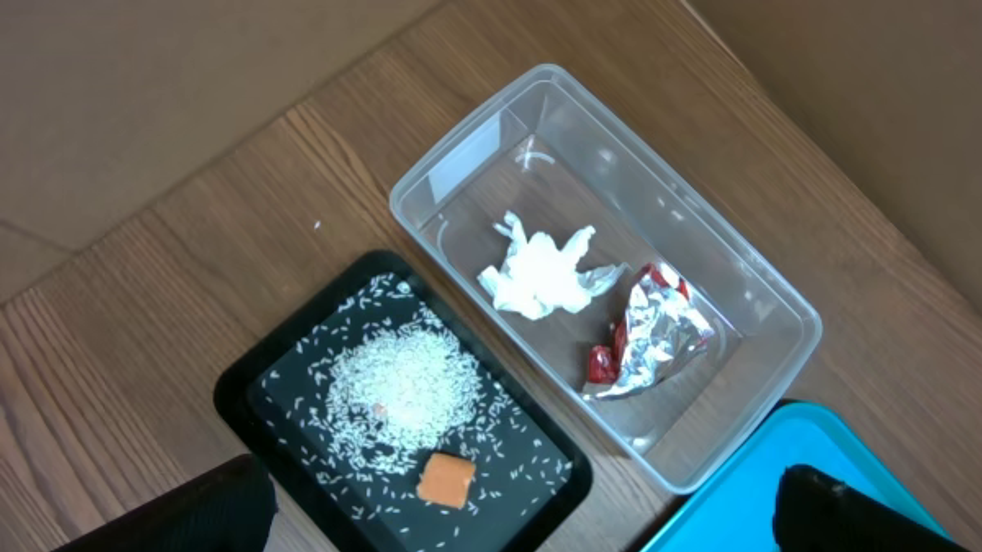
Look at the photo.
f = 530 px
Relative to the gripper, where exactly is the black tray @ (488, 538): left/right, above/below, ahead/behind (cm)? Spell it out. left by three centimetres, down by thirty-one centimetres, forward by twenty-four centimetres
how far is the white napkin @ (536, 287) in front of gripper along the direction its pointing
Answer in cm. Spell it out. thirty-four centimetres
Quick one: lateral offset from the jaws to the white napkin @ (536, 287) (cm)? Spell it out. right by one centimetre
